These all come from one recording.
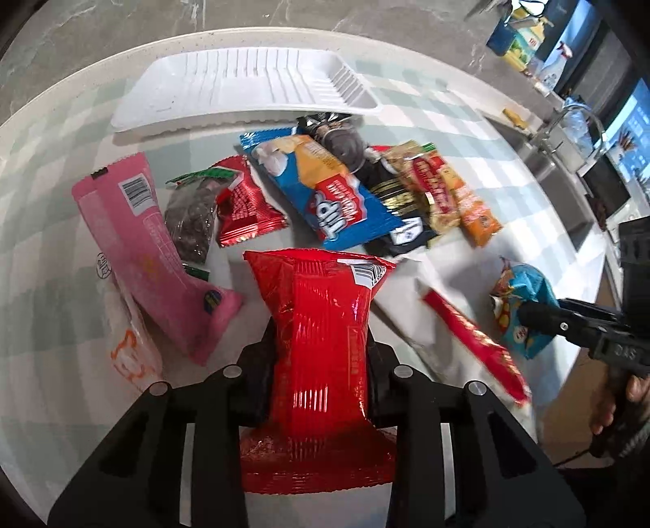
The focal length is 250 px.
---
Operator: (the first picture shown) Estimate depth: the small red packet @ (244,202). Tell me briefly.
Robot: About 136 mm from the camera.
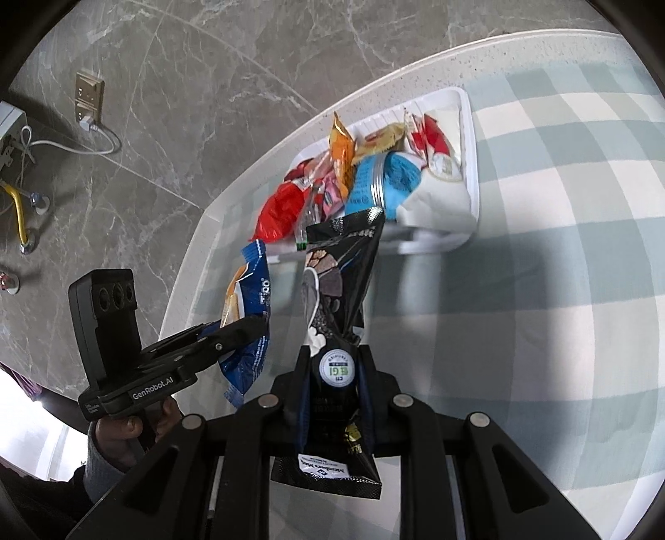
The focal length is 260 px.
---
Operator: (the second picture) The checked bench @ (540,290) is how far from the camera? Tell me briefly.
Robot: Roughly 115 mm from the viewpoint.
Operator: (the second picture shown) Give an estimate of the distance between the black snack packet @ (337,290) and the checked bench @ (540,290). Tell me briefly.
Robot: It comes to 123 mm.
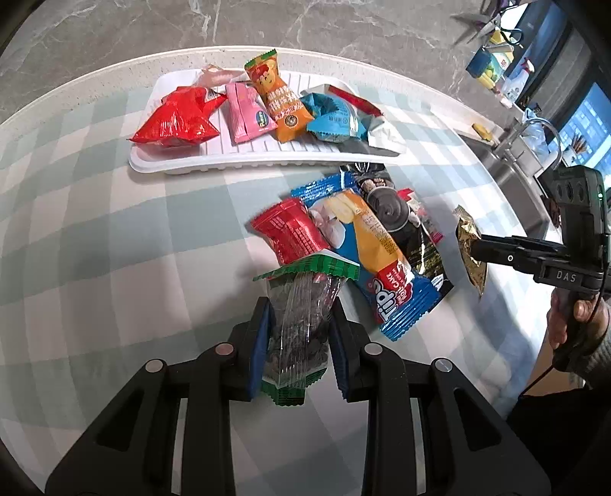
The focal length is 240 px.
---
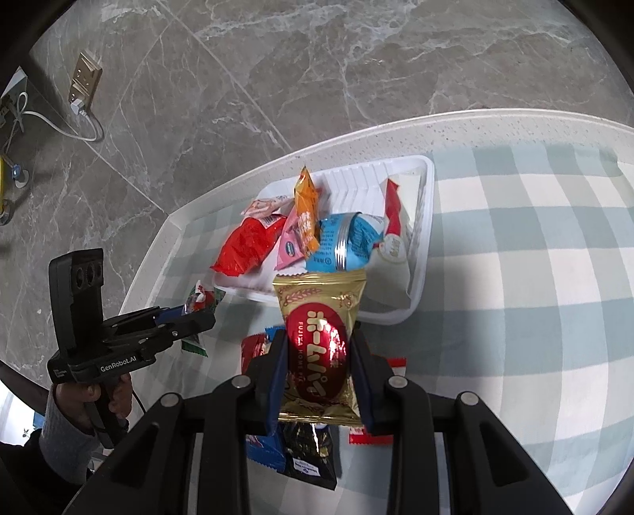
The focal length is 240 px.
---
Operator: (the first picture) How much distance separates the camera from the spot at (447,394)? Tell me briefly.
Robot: Somewhere near 71 mm.
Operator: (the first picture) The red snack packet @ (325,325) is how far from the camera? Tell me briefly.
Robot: It's roughly 83 mm from the lens.
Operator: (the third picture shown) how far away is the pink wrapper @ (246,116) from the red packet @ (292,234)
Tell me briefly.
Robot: ~137 mm
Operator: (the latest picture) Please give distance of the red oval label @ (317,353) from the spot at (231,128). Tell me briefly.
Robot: Straight line: 361 mm.
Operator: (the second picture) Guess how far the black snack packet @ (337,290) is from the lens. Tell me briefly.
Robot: Looks like 115 mm.
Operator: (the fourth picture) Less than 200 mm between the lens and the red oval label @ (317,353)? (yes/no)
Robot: yes
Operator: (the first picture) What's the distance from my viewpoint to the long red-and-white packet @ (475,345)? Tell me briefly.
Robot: I'd estimate 97 mm.
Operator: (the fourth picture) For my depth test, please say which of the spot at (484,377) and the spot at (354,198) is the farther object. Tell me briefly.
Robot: the spot at (354,198)
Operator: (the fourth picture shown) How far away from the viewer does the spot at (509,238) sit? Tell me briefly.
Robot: About 170 mm from the camera.
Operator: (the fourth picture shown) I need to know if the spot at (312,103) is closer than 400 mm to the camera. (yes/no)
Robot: yes
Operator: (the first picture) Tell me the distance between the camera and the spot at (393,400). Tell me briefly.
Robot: 70 mm or so.
